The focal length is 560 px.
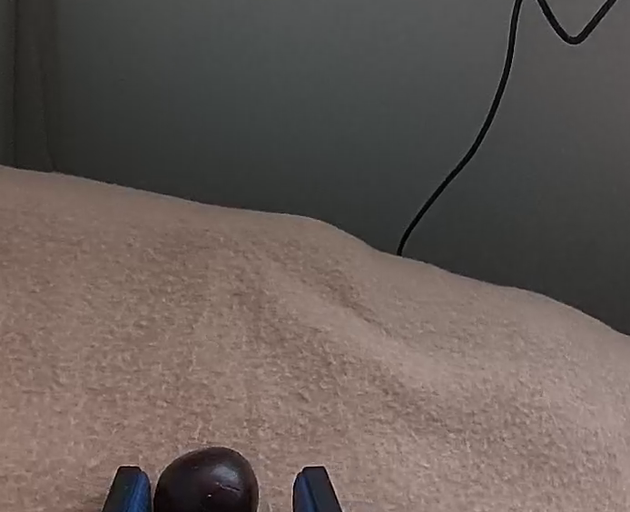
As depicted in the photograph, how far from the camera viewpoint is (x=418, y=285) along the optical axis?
197 mm

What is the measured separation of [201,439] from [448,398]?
0.077m

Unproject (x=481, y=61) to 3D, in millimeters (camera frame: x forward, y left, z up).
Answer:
(292, -95, 110)

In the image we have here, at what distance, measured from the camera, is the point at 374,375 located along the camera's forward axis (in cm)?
15.9

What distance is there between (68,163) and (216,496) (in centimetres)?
29.6

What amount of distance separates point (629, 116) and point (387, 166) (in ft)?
0.540

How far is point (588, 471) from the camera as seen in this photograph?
15.9 centimetres

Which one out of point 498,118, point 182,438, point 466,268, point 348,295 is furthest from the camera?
point 466,268

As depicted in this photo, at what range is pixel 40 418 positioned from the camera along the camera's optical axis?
0.116m

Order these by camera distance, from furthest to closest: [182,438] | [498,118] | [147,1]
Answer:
[498,118], [147,1], [182,438]

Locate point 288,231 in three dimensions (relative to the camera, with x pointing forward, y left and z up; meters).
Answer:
(0.195, 0.009, 0.009)

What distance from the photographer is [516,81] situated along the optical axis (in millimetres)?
298

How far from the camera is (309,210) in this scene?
1.160 ft

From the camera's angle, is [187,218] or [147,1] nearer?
[187,218]

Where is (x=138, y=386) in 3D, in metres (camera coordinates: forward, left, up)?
(0.132, 0.044, -0.032)

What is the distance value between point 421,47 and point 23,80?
0.235 m

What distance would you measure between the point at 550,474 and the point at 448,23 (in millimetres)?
229

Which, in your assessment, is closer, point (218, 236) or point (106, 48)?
point (218, 236)

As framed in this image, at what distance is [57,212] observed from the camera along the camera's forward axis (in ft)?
0.549

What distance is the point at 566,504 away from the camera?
0.483 feet

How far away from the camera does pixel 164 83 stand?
0.305m

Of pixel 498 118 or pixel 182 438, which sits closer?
pixel 182 438

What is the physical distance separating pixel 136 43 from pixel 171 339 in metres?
0.214
